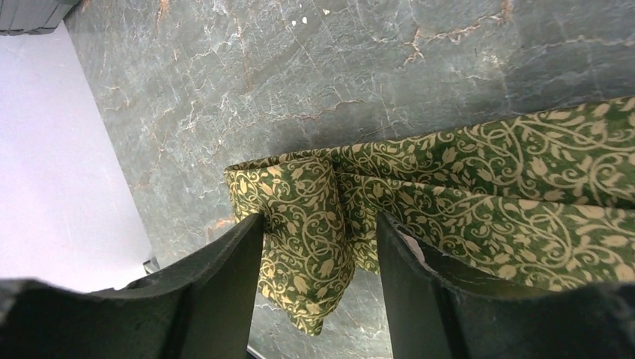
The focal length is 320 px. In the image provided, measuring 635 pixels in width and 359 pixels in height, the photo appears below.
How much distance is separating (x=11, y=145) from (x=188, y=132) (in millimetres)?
327

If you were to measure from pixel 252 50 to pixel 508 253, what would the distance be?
0.159 meters

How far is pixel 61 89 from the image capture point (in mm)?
442

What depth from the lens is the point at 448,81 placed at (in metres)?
0.116

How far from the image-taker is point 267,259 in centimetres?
15.3

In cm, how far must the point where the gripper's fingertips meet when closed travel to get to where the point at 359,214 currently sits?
2.2

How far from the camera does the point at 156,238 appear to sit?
0.455m

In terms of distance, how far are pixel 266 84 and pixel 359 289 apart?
131 mm

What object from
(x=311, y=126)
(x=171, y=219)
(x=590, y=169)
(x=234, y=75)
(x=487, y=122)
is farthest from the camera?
(x=171, y=219)

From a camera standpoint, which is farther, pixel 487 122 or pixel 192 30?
pixel 192 30

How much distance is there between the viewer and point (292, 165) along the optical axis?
13.7cm

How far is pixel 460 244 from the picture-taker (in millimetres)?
124

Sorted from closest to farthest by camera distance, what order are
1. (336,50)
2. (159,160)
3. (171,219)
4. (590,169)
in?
(590,169)
(336,50)
(159,160)
(171,219)

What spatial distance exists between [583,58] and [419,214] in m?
0.073

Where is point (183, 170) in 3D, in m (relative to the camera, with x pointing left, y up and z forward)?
(0.132, 0.009, 0.305)

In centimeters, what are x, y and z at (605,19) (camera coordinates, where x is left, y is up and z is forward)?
(-7.5, 4.2, 8.5)

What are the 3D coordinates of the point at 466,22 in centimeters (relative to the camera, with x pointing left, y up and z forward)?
(-4.8, 5.2, 10.6)

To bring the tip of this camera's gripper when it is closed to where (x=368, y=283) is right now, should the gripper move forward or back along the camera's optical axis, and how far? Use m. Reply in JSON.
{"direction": "forward", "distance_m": 0.036}

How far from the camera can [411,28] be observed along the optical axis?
11.9 centimetres

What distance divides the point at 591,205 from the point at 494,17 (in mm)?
64

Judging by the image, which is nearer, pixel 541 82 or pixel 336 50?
pixel 541 82

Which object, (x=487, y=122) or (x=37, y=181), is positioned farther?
(x=37, y=181)

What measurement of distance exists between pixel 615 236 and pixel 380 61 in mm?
96

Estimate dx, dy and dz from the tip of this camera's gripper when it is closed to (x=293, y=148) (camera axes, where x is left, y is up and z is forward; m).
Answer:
(0.015, 0.037, 0.037)

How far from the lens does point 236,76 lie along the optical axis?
19.9 centimetres

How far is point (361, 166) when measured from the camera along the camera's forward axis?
15.0cm

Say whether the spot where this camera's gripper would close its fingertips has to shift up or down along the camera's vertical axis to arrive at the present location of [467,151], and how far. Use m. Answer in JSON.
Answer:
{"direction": "up", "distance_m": 0.029}
